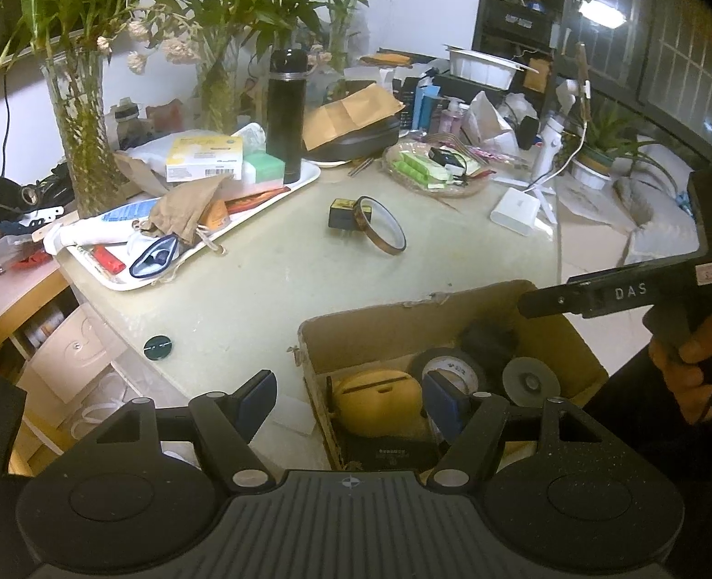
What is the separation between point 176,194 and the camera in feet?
1.229

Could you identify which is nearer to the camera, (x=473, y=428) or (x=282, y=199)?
(x=473, y=428)

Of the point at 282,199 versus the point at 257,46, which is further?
the point at 257,46

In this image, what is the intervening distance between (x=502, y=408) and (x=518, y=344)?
0.266m

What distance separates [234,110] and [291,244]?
0.317 meters

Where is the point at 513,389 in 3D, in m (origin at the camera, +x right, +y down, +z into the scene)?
(0.130, 0.081, 0.249)

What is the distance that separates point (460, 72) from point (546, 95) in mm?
603

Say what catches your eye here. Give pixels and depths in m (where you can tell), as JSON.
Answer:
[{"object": "white tray", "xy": [303, 184], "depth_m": 0.544}, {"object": "cardboard box", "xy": [398, 322], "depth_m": 0.280}, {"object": "black tape roll", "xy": [449, 367]}, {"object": "amber tape ring", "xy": [382, 225]}, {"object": "small black-and-yellow box", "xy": [341, 217], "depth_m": 0.425}, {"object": "black flask", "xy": [287, 120], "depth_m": 0.500}]

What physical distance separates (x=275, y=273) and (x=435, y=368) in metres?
0.217

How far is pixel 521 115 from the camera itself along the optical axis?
1.008 meters

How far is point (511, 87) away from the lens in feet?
3.659

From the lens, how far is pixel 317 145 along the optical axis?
1.888ft

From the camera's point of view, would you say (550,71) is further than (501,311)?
Yes

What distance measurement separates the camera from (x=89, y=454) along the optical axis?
0.173 ft

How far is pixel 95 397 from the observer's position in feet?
2.082

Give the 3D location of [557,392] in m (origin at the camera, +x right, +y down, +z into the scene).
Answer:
(0.175, 0.087, 0.247)

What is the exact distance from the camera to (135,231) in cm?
35.1

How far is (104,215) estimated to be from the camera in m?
0.375
